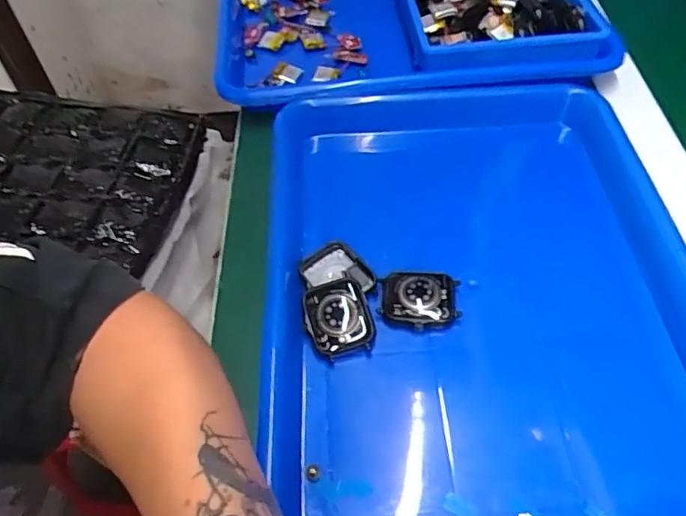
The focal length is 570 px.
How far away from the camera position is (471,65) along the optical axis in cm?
43.6

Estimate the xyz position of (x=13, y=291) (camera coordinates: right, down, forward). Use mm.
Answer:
(-161, 16, 277)

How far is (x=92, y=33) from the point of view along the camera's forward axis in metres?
1.333

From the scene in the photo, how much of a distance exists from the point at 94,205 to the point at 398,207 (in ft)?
0.956

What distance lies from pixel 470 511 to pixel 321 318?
126mm

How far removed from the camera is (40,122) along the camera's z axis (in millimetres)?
613

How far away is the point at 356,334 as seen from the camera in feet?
1.060

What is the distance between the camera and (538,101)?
0.425 meters

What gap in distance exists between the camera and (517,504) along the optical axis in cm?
27.6

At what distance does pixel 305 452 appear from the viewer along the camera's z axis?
11.58 inches

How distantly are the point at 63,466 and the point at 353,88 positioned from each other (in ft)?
2.299

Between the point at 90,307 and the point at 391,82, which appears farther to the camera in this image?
the point at 391,82

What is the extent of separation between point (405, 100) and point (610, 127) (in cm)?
15.7

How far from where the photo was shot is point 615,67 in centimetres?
44.9

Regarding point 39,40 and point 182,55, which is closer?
point 39,40

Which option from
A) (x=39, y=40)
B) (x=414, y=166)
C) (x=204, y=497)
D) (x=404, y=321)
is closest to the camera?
(x=204, y=497)

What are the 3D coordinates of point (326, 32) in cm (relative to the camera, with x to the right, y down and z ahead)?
(-1.6, -20.9, 52.5)

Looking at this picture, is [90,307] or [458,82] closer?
[90,307]

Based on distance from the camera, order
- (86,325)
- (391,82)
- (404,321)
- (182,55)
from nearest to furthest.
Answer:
(86,325)
(404,321)
(391,82)
(182,55)

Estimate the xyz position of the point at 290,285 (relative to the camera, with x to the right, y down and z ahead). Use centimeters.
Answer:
(-3.4, 1.7, 36.1)

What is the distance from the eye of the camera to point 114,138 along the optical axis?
23.18 inches

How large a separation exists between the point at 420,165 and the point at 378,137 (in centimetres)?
6.6

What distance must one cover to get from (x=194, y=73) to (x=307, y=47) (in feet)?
3.325
